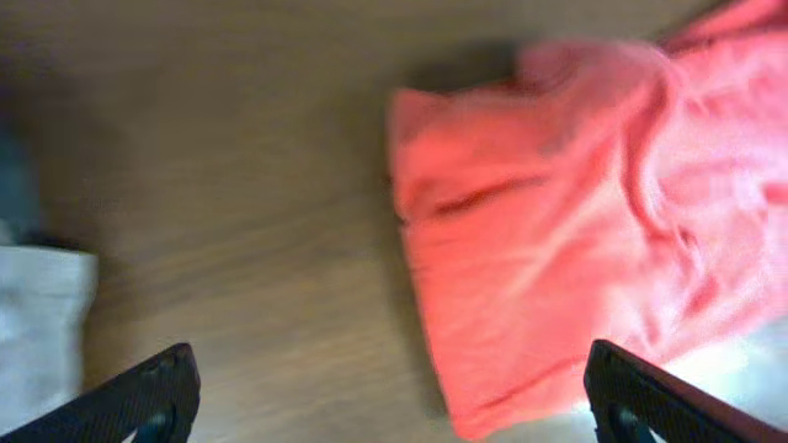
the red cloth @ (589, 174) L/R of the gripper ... right
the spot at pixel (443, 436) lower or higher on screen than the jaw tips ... lower
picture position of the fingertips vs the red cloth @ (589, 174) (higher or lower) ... lower
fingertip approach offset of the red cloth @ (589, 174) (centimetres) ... 19
